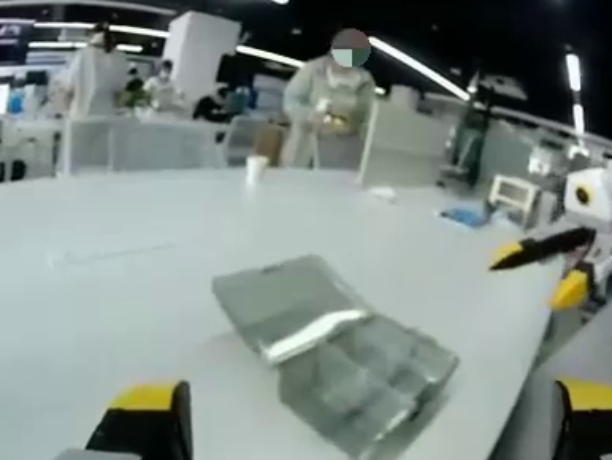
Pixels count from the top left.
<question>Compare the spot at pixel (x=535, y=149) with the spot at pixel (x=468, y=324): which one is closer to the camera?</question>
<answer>The spot at pixel (x=468, y=324).</answer>
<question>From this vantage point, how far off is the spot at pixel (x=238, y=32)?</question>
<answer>5.14 metres.</answer>
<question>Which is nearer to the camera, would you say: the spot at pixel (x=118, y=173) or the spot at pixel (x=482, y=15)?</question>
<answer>The spot at pixel (x=118, y=173).</answer>
